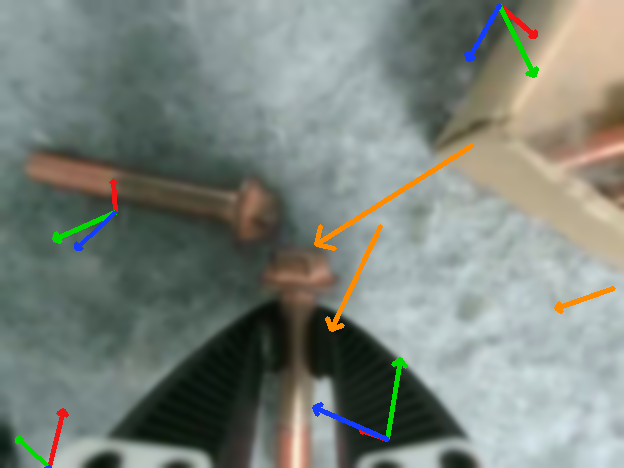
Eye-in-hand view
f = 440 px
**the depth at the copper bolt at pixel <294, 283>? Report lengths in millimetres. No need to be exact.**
116 millimetres

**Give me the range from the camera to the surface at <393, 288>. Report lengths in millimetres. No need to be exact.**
134 millimetres

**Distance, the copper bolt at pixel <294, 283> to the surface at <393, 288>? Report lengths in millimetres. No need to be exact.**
34 millimetres

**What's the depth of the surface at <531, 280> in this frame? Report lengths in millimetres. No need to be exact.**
135 millimetres

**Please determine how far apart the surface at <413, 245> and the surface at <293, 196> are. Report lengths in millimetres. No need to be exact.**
39 millimetres

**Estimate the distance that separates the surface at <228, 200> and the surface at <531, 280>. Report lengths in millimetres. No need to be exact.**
94 millimetres

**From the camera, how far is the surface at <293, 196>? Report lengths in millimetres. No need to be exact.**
133 millimetres

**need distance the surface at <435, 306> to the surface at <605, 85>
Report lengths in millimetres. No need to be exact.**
85 millimetres

